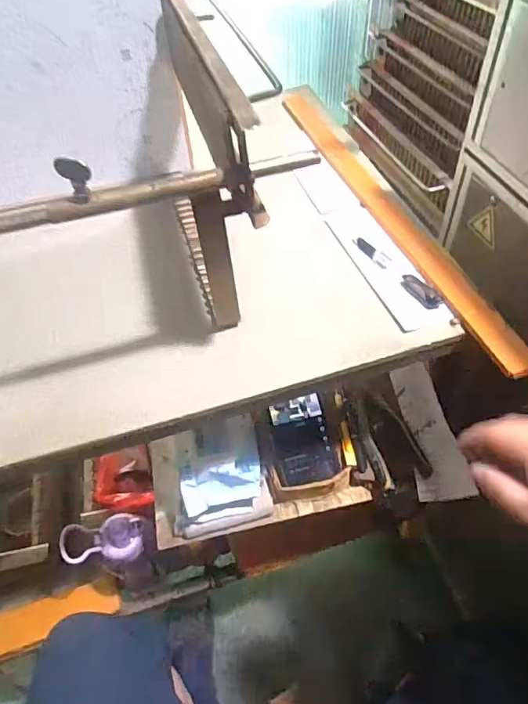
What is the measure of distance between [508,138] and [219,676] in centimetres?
107.8

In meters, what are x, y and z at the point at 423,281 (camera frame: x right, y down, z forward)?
(0.172, -0.076, 0.526)

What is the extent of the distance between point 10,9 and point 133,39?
0.128 meters

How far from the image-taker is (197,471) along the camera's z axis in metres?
0.598

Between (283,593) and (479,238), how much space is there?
0.846 m

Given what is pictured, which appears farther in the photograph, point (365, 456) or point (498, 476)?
point (365, 456)

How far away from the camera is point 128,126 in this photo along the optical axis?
64.5 centimetres

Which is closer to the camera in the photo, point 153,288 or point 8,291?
point 153,288

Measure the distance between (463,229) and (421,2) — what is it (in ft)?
1.613

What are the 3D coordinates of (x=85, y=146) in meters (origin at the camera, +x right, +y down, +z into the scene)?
(-0.237, -0.274, 0.653)

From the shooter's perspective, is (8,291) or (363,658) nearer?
(8,291)

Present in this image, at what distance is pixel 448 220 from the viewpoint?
64.1 cm

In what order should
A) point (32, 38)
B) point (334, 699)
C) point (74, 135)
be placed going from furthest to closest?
point (334, 699) → point (74, 135) → point (32, 38)

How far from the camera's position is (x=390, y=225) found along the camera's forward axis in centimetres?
59.5

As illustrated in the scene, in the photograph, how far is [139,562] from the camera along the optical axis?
86.1cm

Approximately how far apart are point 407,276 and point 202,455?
1.051ft

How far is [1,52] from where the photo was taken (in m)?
0.553

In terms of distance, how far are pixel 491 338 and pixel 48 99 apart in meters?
0.583

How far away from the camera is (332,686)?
39.22 inches

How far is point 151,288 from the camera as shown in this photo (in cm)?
57.9

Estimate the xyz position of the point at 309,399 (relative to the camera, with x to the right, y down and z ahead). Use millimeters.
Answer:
(63, 66, 677)

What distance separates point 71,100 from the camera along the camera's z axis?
2.002ft

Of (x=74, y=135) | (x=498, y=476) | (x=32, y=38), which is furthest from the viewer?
(x=74, y=135)
